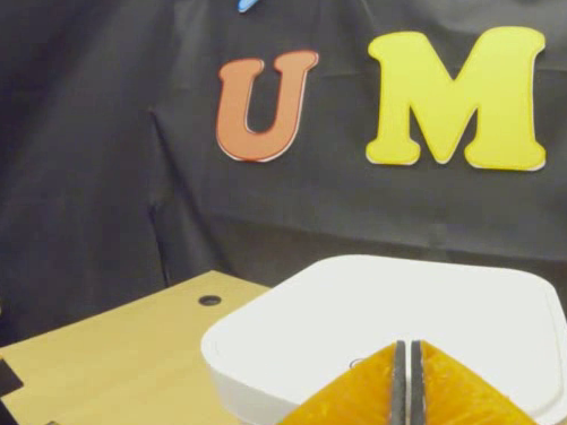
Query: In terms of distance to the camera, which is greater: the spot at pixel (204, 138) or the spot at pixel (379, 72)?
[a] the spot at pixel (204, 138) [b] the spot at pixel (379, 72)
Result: [a] the spot at pixel (204, 138)
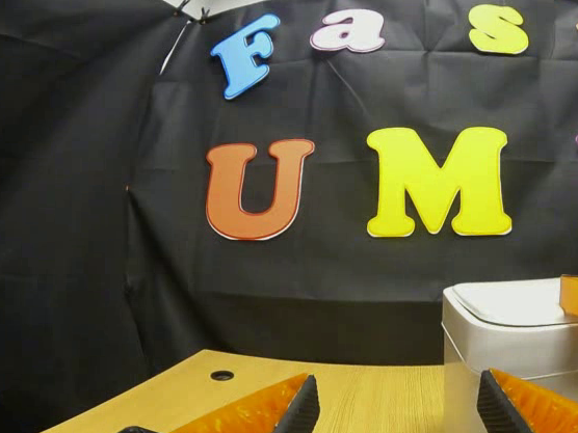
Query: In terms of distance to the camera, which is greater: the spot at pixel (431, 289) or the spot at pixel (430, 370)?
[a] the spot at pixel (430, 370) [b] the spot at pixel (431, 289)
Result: [b] the spot at pixel (431, 289)
